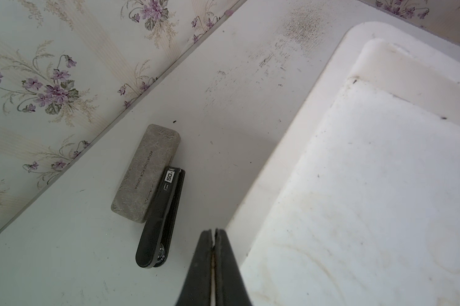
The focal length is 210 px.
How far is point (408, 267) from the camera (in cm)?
11.3
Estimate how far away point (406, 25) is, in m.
0.459
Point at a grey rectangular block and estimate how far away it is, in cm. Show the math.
Location: (158, 146)
Endpoints: (129, 165), (160, 178)
Size in pixels = sqrt((160 - 129)^2 + (178 - 165)^2) = 34 px
True size: about 6.4 cm
Distance = focal length * true size / size in pixels = 210 * 6.4 / 34 = 39.5 cm
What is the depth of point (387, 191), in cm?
12.7
